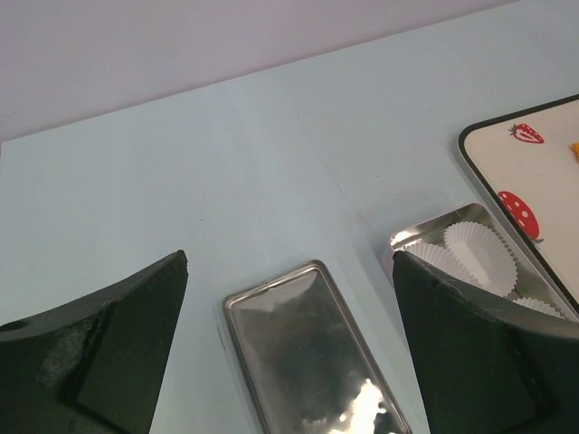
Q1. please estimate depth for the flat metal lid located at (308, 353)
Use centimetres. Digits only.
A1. 35

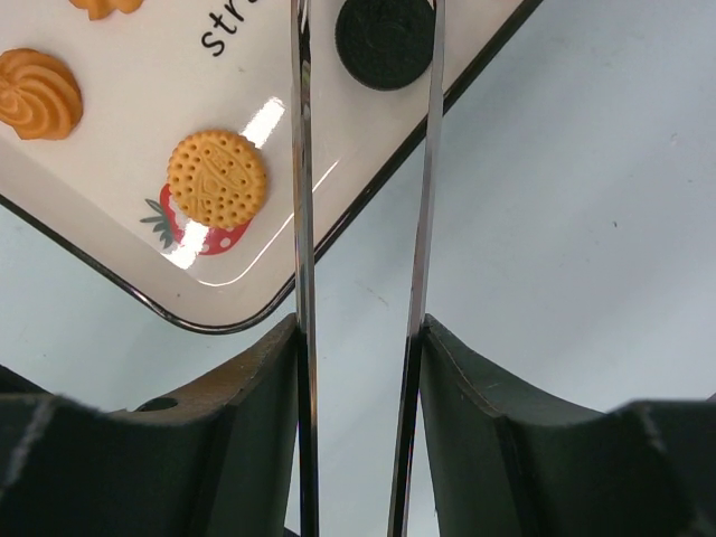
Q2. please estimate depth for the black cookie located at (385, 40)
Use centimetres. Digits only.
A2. 20

